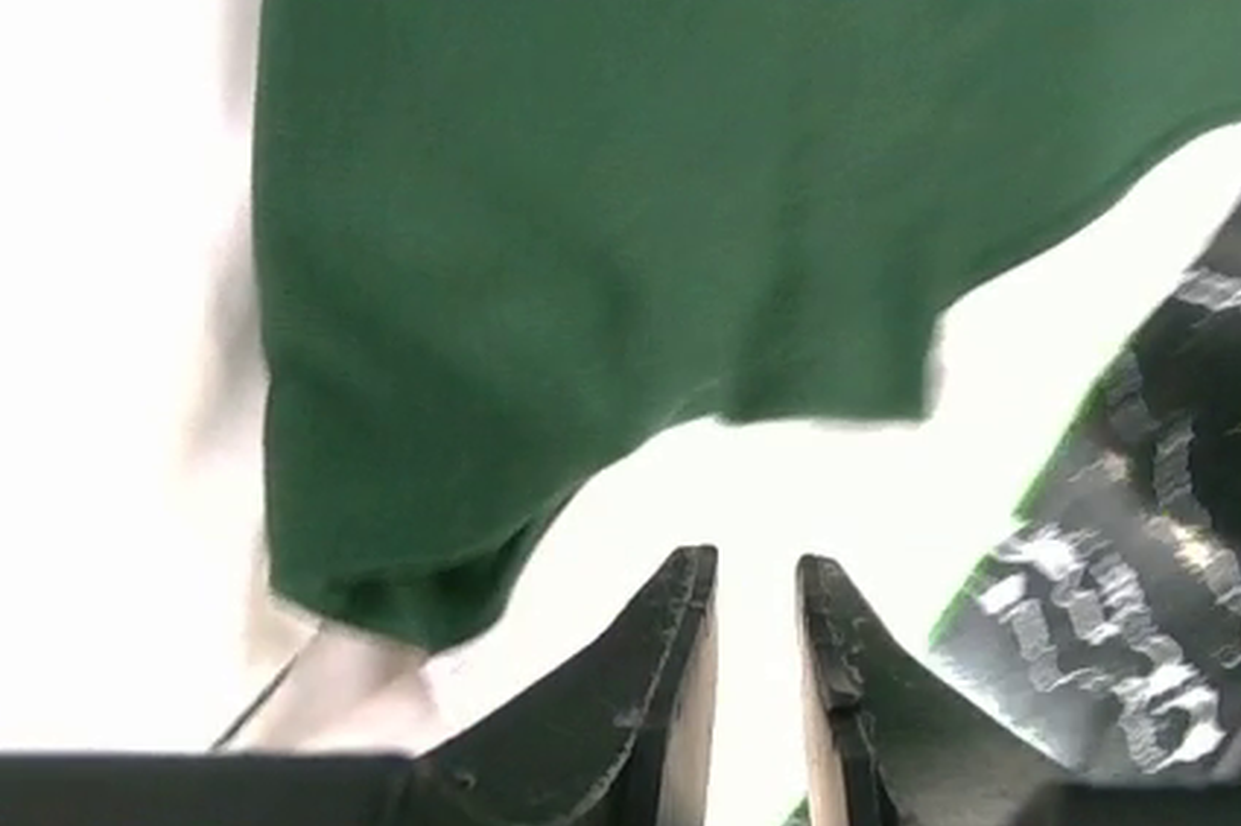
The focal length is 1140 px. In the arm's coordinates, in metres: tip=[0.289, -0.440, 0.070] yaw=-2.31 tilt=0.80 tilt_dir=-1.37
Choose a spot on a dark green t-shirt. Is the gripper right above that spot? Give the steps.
Dark green t-shirt: pixel (690, 51)
Spot straight below the gripper: (603, 486)
Offset right in the image ≈ 0.010 m
Offset up in the image ≈ 0.069 m
Image right, in the arm's axes = (cos(yaw), sin(yaw)) = (cos(-2.31), sin(-2.31)) = (-0.674, -0.739)
Image up, in the arm's axes = (-sin(yaw), cos(yaw)) = (0.739, -0.674)
Move = offset right × image right + offset up × image up = 0.010 × (-0.674, -0.739) + 0.069 × (0.739, -0.674) = (0.044, -0.054) m
Goal = tip + move = (0.289, -0.440) + (0.044, -0.054) = (0.333, -0.494) m
Length of the move = √(0.044² + (-0.054)²) = 0.070 m
Lined up (within 0.02 m)? 0.070 ≥ 0.02, so no
